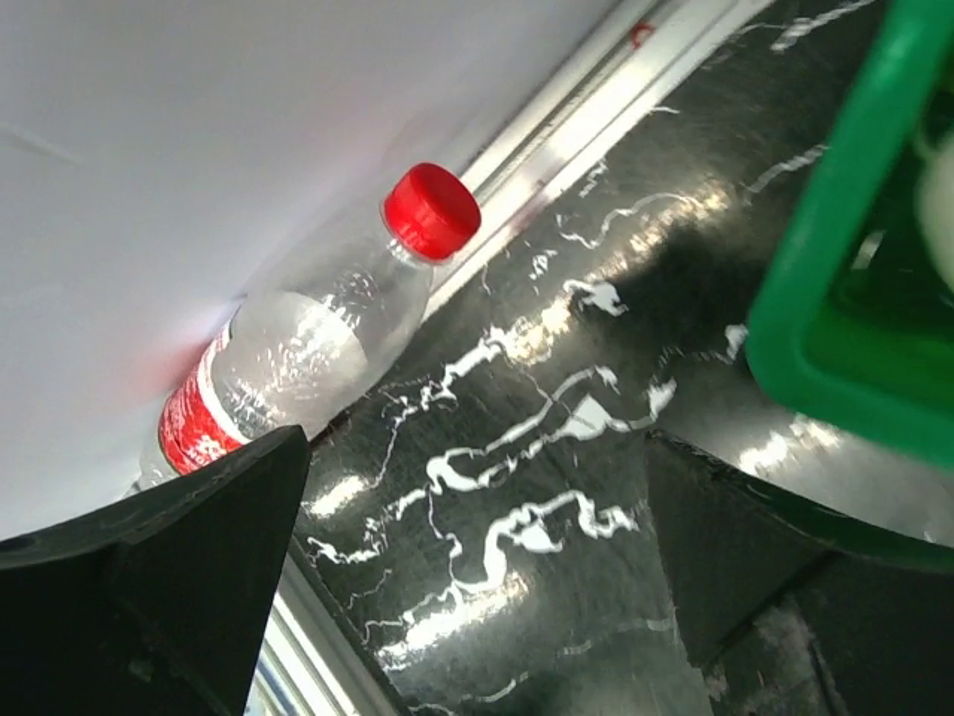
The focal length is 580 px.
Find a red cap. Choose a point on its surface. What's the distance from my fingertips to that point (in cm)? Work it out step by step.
Where the fingertips would meet: pixel (471, 439), depth ≈ 14.9 cm
Red cap: pixel (433, 212), depth ≈ 19.8 cm
Forward = object depth − fingertip depth = 19.8 − 14.9 = 4.9 cm
Right of the fingertips ≈ -1.4 cm
Down from the fingertips ≈ -7.1 cm
Distance = √(forward² + right² + down²) = √(4.9² + (-1.4)² + (-7.1)²) = 8.7 cm
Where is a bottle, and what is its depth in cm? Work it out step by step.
Position in the image: (306, 346)
Edge pixels: (260, 292), (354, 400)
Size in the image = √((354 − 260)² + (400 − 292)²) = 143 px
Physical size ≈ 5.9 cm
Distance from the camera = focal length × physical size ÷ size in the image = 580 × 5.9 ÷ 143 = 23.9 cm
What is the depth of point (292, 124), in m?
0.157
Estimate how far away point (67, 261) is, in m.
0.154
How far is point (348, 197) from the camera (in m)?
0.209
